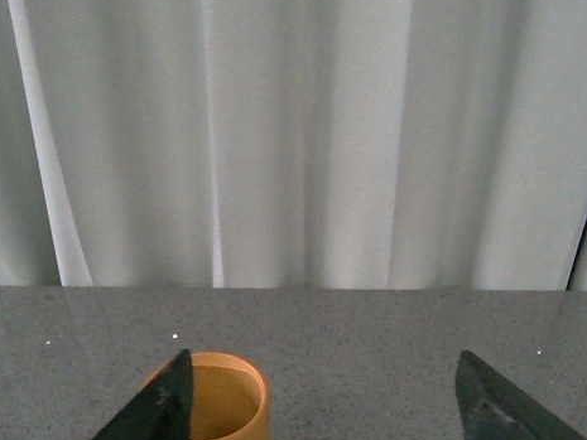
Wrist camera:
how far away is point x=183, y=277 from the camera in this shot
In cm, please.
67.6 cm from the camera.
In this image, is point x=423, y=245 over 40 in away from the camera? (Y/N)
N
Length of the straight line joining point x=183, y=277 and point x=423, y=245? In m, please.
They're about 0.316 m apart.
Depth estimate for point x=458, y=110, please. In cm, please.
Roughly 54.9 cm.
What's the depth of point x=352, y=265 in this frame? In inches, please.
I'd estimate 24.8 in.
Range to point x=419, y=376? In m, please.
0.499 m from the camera.
